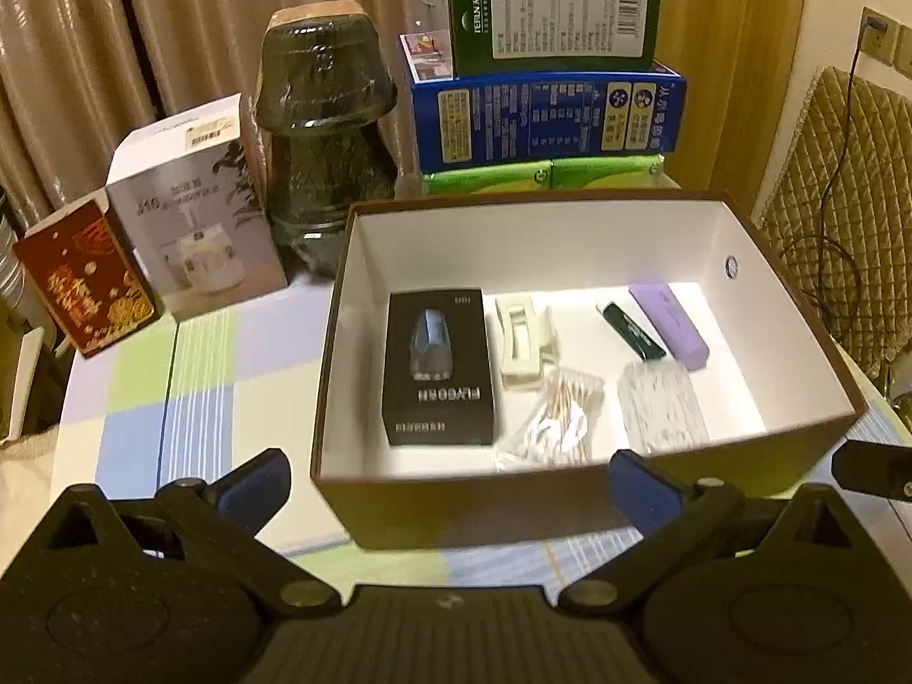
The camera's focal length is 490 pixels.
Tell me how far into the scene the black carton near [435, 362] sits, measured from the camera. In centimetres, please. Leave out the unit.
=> 36.6
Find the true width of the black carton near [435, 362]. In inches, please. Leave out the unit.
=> 3.1
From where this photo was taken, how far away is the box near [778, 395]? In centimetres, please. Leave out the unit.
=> 33.4
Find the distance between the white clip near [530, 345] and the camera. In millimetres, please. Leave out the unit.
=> 400
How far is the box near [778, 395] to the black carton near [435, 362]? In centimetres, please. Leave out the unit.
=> 28.3
